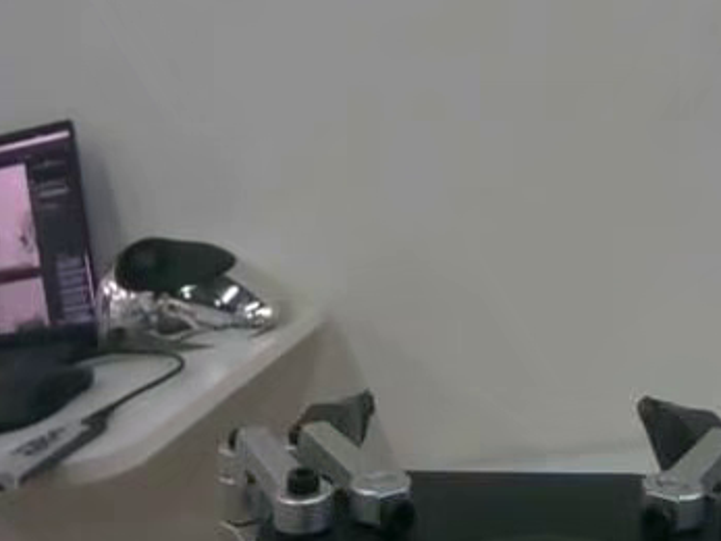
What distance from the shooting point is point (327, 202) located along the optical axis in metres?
0.764

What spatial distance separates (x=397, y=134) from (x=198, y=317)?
0.280 metres

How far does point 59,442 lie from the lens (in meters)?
0.494

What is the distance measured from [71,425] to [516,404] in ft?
1.406

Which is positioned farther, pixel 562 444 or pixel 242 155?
pixel 242 155

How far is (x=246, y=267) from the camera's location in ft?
2.585

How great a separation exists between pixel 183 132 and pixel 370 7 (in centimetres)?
25.5

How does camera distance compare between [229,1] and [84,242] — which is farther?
[84,242]

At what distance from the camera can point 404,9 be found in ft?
2.288

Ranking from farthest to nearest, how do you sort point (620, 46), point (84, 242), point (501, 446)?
1. point (84, 242)
2. point (501, 446)
3. point (620, 46)

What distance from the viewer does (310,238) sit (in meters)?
0.779

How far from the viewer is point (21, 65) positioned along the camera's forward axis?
0.857 metres

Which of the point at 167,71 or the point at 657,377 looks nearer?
the point at 657,377

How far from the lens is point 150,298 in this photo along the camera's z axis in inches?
29.62

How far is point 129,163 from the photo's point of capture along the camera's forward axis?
2.737 ft

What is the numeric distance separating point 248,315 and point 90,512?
40.2 cm

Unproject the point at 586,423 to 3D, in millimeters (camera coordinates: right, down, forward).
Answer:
(244, 166, 715)

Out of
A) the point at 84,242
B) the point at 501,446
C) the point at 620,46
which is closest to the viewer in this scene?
the point at 620,46

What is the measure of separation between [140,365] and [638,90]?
549 millimetres

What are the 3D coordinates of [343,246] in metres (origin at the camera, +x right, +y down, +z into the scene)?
(-0.015, -0.027, 0.767)

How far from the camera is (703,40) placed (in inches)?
23.85

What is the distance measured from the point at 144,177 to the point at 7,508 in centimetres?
48.8

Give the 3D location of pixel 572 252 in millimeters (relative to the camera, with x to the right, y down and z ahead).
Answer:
(220, -18, 687)
